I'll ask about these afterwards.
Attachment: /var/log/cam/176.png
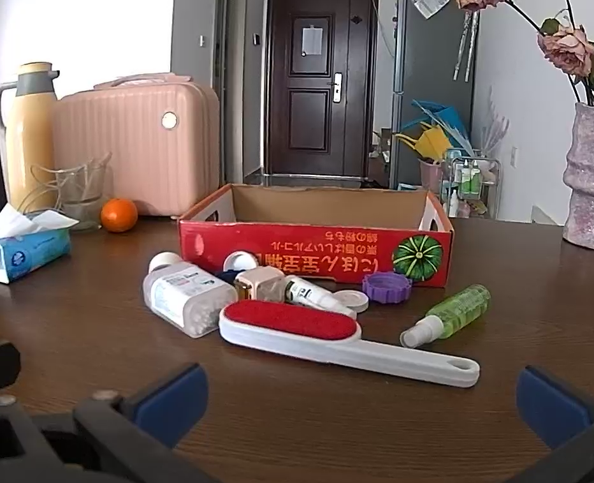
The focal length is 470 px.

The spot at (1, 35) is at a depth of 3056mm.
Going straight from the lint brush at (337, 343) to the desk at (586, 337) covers 270mm.
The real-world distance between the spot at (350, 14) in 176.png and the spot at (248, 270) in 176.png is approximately 4877mm.
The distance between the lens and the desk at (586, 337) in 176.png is 425mm.
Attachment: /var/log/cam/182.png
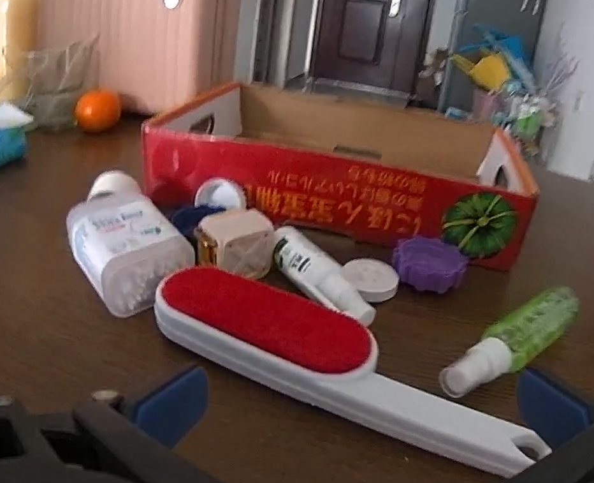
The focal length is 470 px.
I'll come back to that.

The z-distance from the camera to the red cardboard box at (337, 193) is 371mm.
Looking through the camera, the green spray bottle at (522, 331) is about 259mm away.
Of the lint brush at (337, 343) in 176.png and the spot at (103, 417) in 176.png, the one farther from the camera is the lint brush at (337, 343) in 176.png.
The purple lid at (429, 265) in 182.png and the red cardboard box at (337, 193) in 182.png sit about 93mm from each other.
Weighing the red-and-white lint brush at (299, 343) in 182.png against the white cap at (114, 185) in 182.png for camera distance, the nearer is the red-and-white lint brush.
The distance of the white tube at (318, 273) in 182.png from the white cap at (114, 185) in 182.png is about 178mm.
